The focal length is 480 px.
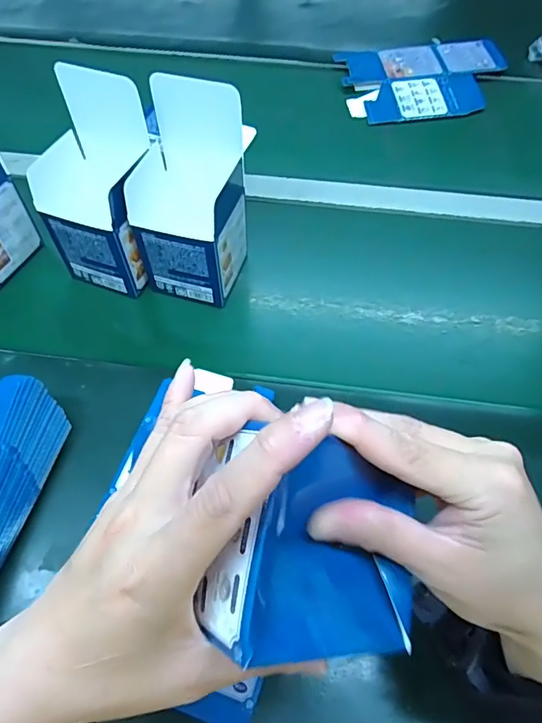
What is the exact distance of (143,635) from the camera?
0.529 feet

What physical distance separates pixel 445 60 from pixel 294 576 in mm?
743

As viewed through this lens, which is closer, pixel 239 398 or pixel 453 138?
pixel 239 398

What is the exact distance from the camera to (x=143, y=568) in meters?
0.16

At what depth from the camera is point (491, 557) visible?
0.19m

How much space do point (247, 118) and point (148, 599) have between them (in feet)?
2.02

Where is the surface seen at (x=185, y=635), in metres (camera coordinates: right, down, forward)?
(-0.030, 0.096, 0.169)

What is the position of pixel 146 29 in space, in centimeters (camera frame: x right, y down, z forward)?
(-19.2, -51.2, 74.2)

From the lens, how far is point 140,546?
6.34 inches

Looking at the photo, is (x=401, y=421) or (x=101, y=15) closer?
(x=401, y=421)

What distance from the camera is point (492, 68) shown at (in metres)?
0.67

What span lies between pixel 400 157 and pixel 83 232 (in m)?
0.40

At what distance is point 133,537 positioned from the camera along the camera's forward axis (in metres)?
0.17

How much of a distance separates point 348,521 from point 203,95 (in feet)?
1.17

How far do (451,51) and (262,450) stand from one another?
764mm

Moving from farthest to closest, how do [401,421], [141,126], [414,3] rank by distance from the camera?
1. [414,3]
2. [141,126]
3. [401,421]

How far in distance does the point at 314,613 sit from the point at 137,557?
0.07 m

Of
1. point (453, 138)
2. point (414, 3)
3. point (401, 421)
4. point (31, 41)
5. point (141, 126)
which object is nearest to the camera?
point (401, 421)

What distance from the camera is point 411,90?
0.65 m

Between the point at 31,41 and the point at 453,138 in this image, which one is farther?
the point at 31,41

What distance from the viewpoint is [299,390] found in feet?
1.44

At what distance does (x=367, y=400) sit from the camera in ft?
1.46

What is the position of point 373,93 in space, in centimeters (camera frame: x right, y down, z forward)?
(14.1, -36.7, 65.7)
